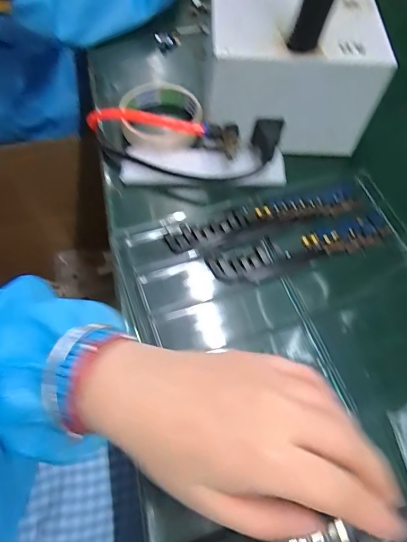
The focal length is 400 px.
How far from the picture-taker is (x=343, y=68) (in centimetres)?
34.5

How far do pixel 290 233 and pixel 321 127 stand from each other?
113mm

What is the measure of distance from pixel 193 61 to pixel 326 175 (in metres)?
0.222

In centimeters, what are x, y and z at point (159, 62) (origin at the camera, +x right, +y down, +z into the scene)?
(-5.6, -25.6, 50.4)

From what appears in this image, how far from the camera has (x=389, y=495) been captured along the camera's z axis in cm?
18.3

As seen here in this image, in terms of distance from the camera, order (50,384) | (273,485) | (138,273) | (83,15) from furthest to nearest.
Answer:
(83,15) → (138,273) → (50,384) → (273,485)

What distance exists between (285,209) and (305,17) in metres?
0.154

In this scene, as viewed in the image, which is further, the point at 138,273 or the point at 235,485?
the point at 138,273

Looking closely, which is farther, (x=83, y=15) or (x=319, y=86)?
(x=83, y=15)

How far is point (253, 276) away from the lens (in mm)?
353

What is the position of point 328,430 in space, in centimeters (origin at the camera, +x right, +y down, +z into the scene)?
(5.5, 7.1, 18.0)

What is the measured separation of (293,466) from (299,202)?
27.8cm

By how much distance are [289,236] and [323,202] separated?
0.054 meters

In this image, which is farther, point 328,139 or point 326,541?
point 328,139

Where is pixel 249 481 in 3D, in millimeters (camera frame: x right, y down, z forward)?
(19, 87, 164)

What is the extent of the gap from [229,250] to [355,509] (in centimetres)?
23.1

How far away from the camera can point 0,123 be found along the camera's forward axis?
0.625 meters

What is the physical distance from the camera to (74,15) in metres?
0.479

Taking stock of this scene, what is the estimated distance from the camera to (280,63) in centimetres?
33.7

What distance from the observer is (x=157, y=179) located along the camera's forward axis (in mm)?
400

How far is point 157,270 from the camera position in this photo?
1.159 ft

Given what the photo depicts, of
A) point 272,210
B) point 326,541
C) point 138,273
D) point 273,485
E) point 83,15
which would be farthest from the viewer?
point 83,15

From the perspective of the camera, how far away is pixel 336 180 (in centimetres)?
41.3
